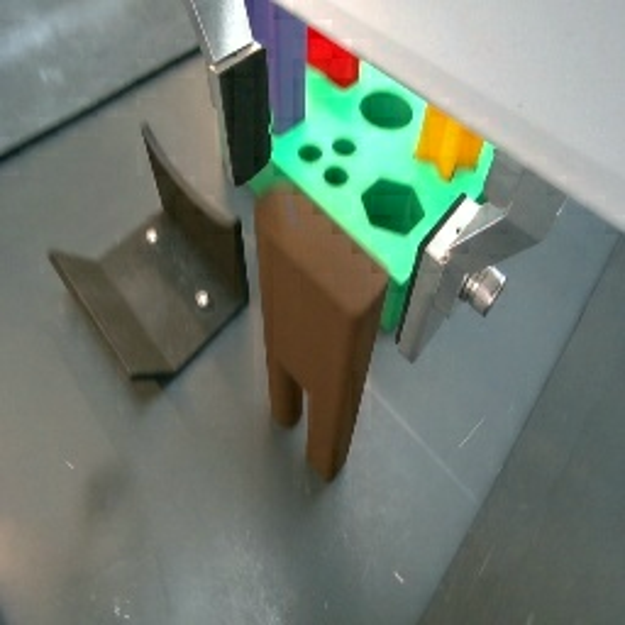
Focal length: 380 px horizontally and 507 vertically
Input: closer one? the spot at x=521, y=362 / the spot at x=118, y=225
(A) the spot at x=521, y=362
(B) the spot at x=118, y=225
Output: (A) the spot at x=521, y=362
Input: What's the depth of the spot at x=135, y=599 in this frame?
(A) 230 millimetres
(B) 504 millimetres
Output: (A) 230 millimetres
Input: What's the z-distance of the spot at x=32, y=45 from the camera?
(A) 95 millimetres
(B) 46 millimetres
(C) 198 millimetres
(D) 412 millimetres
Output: (D) 412 millimetres
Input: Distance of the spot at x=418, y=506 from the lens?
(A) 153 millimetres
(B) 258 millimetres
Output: (B) 258 millimetres
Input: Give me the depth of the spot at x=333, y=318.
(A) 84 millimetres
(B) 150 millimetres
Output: (B) 150 millimetres
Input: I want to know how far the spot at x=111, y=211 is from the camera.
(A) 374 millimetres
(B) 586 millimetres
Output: (A) 374 millimetres
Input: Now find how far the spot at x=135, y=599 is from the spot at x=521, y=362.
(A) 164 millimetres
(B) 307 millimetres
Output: (B) 307 millimetres
